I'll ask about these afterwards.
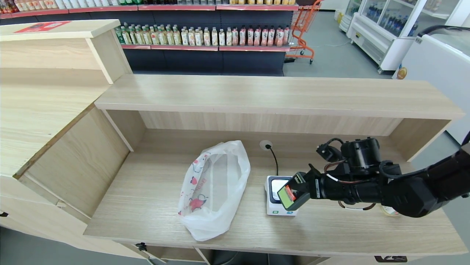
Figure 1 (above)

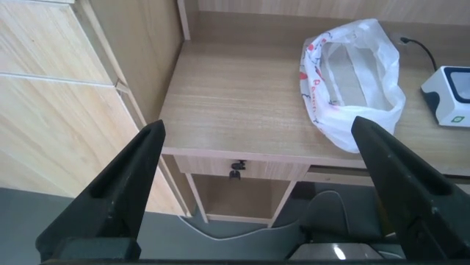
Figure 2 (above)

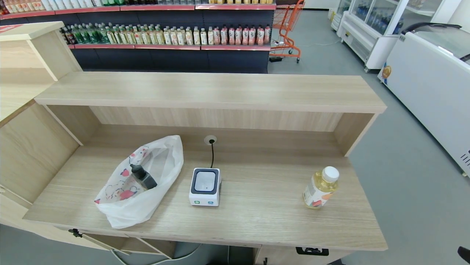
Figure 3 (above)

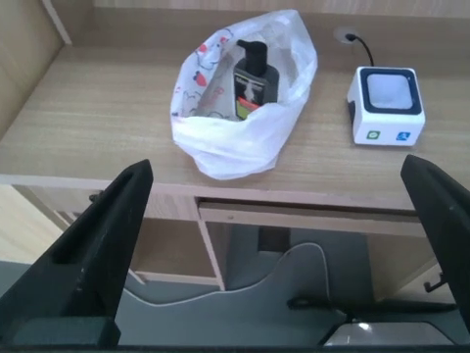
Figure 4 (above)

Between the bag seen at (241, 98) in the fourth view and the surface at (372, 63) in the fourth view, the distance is 0.281 m.
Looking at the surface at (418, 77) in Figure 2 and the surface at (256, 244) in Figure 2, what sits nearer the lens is the surface at (418, 77) in Figure 2.
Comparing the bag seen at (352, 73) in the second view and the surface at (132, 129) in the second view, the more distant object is the bag seen at (352, 73) in the second view.
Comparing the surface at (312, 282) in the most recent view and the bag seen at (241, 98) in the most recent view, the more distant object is the surface at (312, 282) in the most recent view.
